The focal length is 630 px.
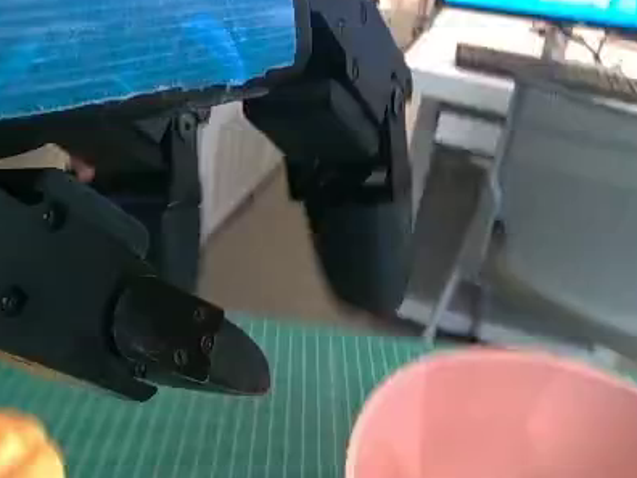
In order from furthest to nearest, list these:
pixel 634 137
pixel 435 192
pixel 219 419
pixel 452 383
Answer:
pixel 435 192
pixel 634 137
pixel 219 419
pixel 452 383

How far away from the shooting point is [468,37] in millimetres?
1554

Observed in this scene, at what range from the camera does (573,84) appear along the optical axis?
4.031 feet

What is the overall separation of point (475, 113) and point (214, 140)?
83.2cm

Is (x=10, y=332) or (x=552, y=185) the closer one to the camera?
(x=10, y=332)

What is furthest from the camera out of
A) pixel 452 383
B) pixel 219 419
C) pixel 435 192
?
pixel 435 192

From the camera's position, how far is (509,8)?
1276 mm

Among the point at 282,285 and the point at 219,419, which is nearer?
the point at 219,419

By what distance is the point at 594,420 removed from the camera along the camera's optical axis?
0.323 metres

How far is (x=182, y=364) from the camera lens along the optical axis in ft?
0.442

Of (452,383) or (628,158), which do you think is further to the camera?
(628,158)

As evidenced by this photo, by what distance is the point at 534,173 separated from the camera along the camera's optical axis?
111.9cm

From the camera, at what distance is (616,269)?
1.114 m

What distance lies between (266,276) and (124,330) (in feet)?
5.904

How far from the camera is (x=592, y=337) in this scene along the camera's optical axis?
1.156m

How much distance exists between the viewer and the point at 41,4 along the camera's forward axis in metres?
0.058

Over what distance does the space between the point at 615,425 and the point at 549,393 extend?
1.32 inches

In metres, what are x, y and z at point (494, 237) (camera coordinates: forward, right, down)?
(1.252, 0.345, -0.005)

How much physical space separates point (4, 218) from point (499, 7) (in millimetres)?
1334

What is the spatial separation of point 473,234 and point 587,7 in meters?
0.522

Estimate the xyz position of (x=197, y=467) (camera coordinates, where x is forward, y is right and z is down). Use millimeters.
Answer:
(343, -65, 121)

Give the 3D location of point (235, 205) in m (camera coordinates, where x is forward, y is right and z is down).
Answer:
(2.222, -0.293, -0.122)

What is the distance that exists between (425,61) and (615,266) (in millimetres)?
529
